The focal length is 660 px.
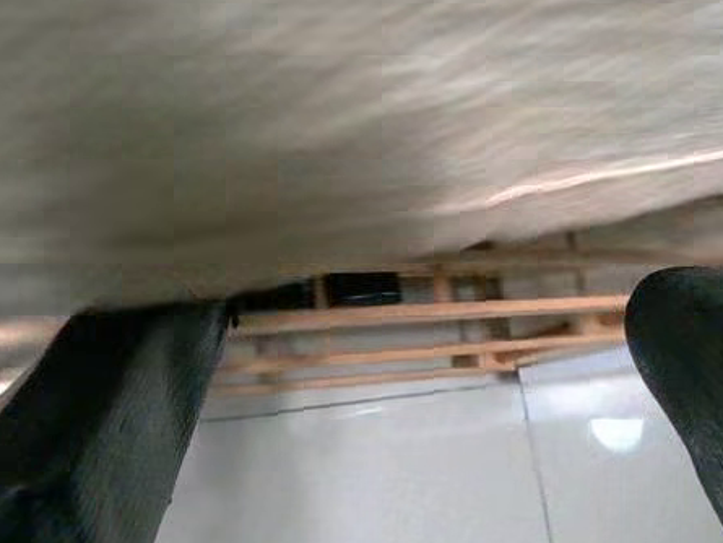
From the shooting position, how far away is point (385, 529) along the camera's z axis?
68.0 centimetres

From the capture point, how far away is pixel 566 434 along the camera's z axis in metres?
0.776

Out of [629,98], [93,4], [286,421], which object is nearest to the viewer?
[93,4]

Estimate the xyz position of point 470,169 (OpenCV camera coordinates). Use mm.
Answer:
(13, -13, 79)

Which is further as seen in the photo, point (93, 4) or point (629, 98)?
point (629, 98)

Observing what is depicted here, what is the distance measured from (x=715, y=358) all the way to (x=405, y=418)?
2.123ft

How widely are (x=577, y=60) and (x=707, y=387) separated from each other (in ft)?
0.145

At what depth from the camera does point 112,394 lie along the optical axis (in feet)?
0.222

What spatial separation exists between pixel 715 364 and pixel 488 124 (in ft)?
0.132

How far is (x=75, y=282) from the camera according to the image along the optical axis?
7.4cm

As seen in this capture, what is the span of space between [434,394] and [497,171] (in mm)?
662

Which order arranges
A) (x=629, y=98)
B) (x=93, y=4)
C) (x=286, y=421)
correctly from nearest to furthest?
(x=93, y=4) → (x=629, y=98) → (x=286, y=421)

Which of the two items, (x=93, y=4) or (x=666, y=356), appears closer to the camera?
(x=93, y=4)

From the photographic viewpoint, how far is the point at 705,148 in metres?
0.097

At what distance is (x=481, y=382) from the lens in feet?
2.460

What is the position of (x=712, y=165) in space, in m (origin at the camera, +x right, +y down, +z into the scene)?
(0.057, -0.017, 0.103)

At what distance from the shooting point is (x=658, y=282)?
0.092m

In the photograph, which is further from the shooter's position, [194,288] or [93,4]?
[194,288]

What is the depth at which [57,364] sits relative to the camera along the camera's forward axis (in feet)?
0.229

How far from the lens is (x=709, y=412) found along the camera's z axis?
0.082 meters

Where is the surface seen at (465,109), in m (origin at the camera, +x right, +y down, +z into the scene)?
(0.011, -0.017, 0.069)

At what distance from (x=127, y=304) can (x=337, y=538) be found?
0.638m
